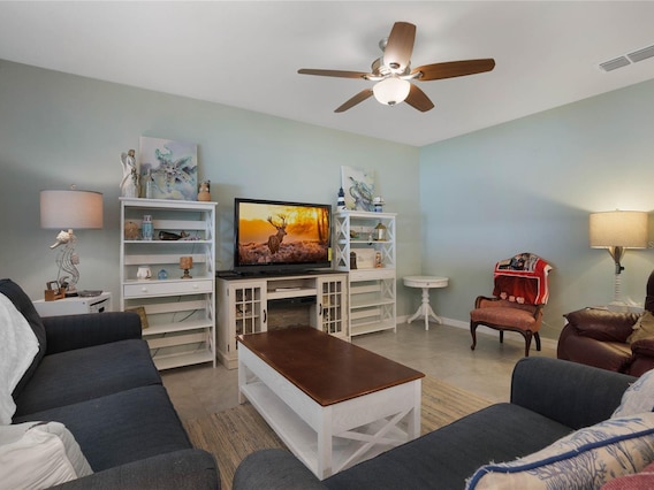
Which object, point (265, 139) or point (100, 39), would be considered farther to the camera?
point (265, 139)

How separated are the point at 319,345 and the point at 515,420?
1152mm

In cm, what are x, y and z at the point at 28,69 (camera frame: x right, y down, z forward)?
(-243, -142, 253)

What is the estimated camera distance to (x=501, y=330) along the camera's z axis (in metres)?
3.37

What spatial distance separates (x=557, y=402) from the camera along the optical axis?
1.27m

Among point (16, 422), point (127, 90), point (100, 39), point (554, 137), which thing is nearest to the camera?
point (16, 422)

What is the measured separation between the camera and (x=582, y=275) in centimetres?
332

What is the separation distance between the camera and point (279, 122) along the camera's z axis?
145 inches

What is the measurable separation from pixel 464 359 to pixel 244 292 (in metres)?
2.25

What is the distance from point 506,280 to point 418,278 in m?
1.04

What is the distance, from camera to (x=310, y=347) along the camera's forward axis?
204 centimetres

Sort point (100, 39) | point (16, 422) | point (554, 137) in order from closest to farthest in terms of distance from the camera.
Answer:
point (16, 422) < point (100, 39) < point (554, 137)

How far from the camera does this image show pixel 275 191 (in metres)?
3.68

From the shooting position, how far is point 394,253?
4.19 metres

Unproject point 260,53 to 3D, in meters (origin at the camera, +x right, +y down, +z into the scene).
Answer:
(-0.51, -1.45, 2.40)

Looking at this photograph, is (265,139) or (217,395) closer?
(217,395)

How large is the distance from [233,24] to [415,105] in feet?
4.66

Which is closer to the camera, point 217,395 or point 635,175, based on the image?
point 217,395

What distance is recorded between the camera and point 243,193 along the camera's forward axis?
11.4ft

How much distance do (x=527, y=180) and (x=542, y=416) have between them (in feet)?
10.6

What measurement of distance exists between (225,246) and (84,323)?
1.54 m

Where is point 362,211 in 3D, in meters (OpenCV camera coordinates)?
(0.45, -0.45, 4.17)

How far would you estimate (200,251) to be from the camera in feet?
10.6
